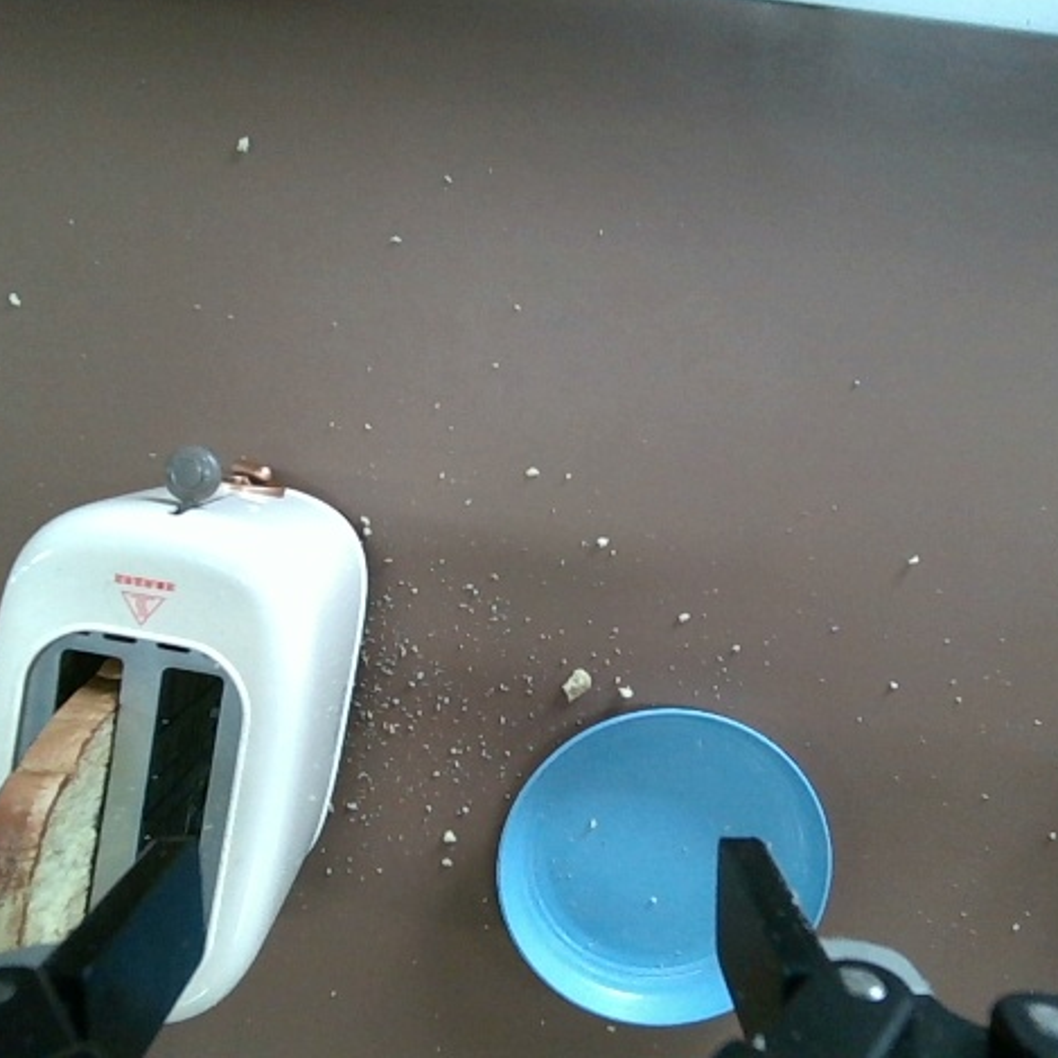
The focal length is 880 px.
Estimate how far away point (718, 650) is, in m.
0.522
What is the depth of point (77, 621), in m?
0.345
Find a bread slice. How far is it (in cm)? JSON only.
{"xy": [41, 831], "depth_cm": 29.4}
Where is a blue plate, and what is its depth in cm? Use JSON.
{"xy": [616, 822], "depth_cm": 52.6}
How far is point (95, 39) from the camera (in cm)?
47.2
